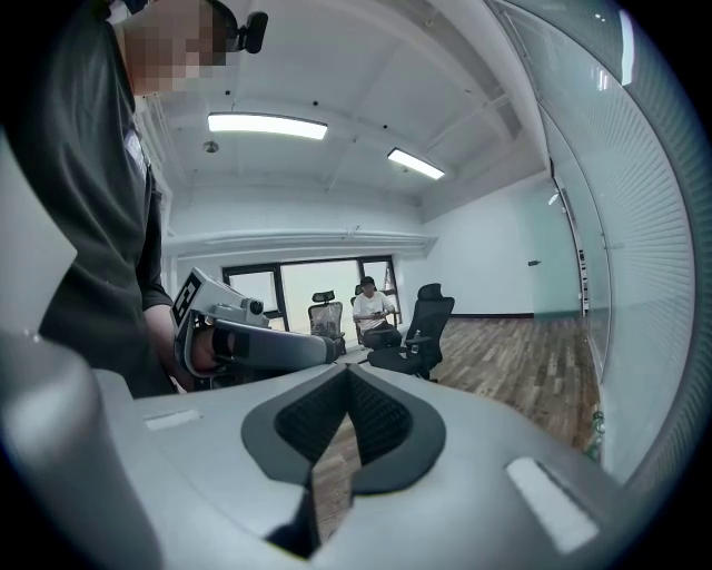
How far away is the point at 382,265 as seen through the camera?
4.209 metres

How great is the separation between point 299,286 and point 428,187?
4041 millimetres

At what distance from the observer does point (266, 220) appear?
8.530 ft

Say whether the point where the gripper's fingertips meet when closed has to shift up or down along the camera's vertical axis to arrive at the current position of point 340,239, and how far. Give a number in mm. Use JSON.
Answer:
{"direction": "up", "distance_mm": 874}

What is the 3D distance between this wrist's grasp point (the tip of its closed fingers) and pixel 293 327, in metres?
3.294

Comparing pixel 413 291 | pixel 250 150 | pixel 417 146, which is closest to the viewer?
pixel 250 150

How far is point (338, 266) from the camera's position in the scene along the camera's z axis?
364.0 centimetres

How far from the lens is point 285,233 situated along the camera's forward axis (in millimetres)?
2560

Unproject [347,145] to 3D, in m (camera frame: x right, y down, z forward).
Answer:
(-0.101, -2.349, 2.397)

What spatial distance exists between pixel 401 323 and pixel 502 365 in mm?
2711

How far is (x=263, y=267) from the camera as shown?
9.587 feet

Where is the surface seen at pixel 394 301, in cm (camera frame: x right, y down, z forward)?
(104.4, 47.2, 420.6)

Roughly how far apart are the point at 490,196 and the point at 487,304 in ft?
7.421

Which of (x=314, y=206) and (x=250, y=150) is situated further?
(x=314, y=206)

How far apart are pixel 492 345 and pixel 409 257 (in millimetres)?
2844

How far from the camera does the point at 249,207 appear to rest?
97.83 inches

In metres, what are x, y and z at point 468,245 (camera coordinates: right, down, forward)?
(2.560, -0.828, 3.256)

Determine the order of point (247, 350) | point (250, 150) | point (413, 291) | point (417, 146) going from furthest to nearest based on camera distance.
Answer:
point (413, 291) > point (417, 146) > point (250, 150) > point (247, 350)

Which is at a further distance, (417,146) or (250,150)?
(417,146)

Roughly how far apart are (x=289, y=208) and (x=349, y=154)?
4.832 feet

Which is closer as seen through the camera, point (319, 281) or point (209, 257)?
point (209, 257)

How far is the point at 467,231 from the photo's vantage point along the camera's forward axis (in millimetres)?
3232

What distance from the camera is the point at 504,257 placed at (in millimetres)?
2611

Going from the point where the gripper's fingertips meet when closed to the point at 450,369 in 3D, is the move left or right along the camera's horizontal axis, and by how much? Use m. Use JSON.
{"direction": "right", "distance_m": 1.161}

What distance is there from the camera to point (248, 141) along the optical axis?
6.177 ft

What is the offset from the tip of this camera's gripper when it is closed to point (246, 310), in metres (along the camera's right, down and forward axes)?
(-0.123, -0.020, 0.076)

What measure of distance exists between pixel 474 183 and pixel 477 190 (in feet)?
0.665
